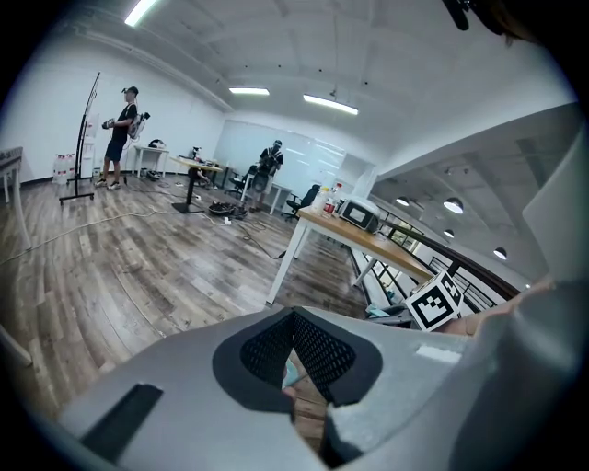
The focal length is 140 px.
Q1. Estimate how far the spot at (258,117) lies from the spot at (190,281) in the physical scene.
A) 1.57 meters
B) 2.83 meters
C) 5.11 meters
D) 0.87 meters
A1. C)

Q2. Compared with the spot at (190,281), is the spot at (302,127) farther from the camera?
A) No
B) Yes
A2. B)

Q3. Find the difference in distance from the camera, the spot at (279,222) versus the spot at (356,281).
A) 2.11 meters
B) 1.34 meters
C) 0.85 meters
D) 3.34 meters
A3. B)

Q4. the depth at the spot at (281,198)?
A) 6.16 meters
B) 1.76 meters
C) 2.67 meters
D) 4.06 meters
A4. D)

